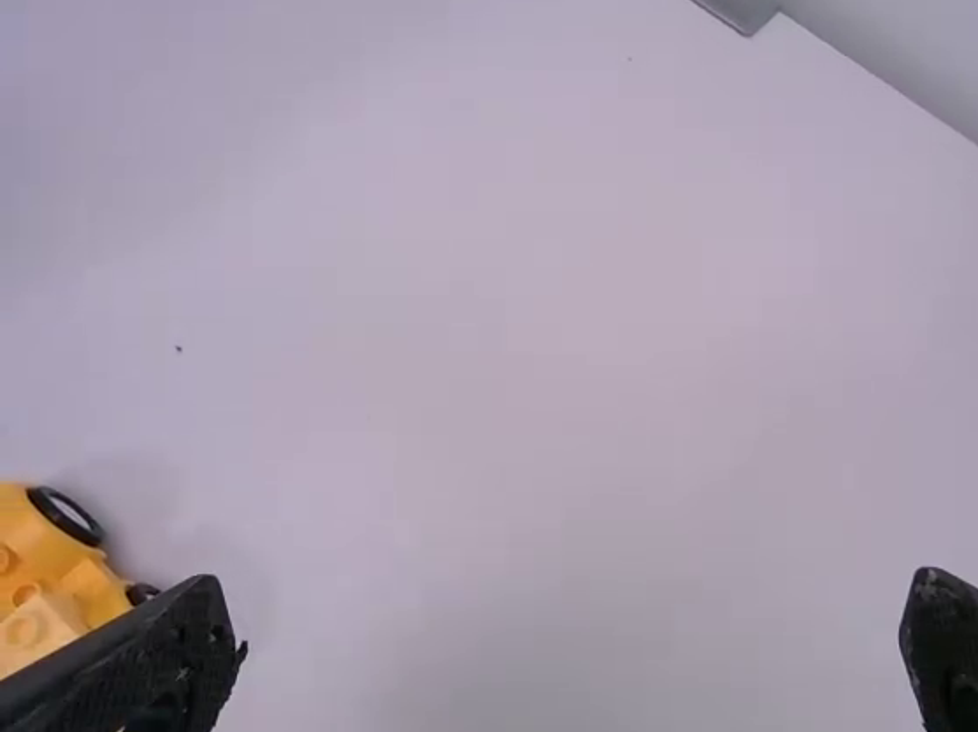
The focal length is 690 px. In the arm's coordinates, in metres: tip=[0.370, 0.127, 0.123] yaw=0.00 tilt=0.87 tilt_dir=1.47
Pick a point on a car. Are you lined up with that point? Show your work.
Car: pixel (53, 585)
Spot straight below the gripper: (516, 640)
Offset right in the image ≈ -0.147 m
Offset up in the image ≈ 0.015 m
Image right, in the arm's axes = (cos(yaw), sin(yaw)) = (cos(0.00), sin(0.00)) = (1.000, 0.000)
Image up, in the arm's axes = (-sin(yaw), cos(yaw)) = (0.000, 1.000)
Move = offset right * image right + offset up * image up = -0.147 * (1.000, 0.000) + 0.015 * (0.000, 1.000) = (-0.147, 0.015) m
Goal = tip + move = (0.370, 0.127) + (-0.147, 0.015) = (0.223, 0.142) m
Length of the move = sqrt((-0.147)^2 + 0.015^2) = 0.148 m
Lined up (within 0.02 m)? 0.148 >= 0.02, so no
